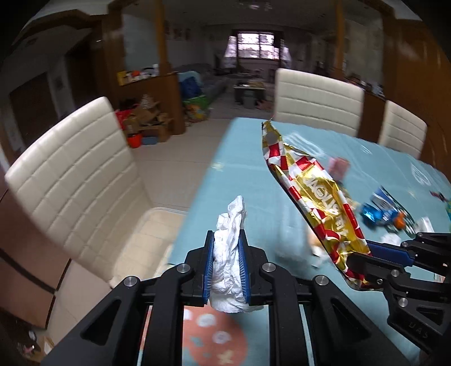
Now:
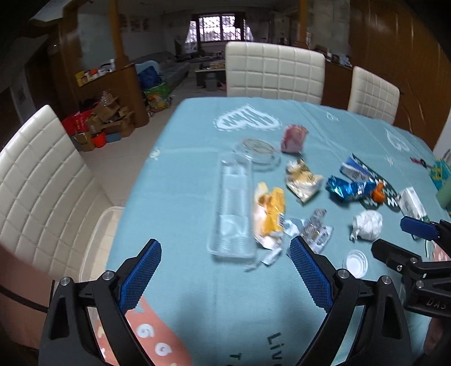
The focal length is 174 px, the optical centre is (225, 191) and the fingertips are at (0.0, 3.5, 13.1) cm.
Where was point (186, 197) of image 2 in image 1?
[250, 208]
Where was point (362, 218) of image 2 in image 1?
[386, 239]
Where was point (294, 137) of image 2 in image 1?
[339, 168]
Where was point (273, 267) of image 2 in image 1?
[321, 270]
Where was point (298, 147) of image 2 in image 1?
[339, 177]
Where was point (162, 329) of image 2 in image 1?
[224, 318]
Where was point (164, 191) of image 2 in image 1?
[226, 200]
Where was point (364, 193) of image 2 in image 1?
[389, 220]
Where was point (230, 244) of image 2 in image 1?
[290, 249]
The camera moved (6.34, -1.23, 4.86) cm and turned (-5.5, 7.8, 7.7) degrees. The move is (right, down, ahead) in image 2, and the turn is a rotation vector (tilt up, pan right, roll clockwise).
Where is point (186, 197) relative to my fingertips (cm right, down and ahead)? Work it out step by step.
Same point in image 1: (250, 208)
Lens distortion: small
Corrected for the turn = (250, 208) rotated by (5.5, -7.8, -7.7) degrees = (227, 189)
Shift in x = 227 - 186 = 41 px
Pixels from centre = 227 - 225 = 2 px
Depth = (focal length × move right - pixels from centre × move ahead) / shift = (174 × 6.34 - 2 × 4.86) / 41 = (1103.16 - 9.72) / 41 = 1093.44 / 41 = 26.7 cm
Right of the camera ≈ -6.1 cm
Down from the camera ≈ 1.0 cm
From the fingertips = (right, down, depth) - fingertips = (-6.1, 1.0, 26.7) - (0.0, 3.5, 13.1) = (-6.1, -2.5, 13.6) cm
Would closing now pinch that exact spot? no
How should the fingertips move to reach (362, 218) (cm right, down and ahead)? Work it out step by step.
Same point in image 1: (386, 239)
Lens distortion: too large to triangulate
Depth ≈ 18.6 cm
Right of the camera ≈ 19.3 cm
Down from the camera ≈ 3.8 cm
From the fingertips = (right, down, depth) - fingertips = (19.3, 3.8, 18.6) - (0.0, 3.5, 13.1) = (19.3, 0.3, 5.5) cm
Would closing now pinch that exact spot? no
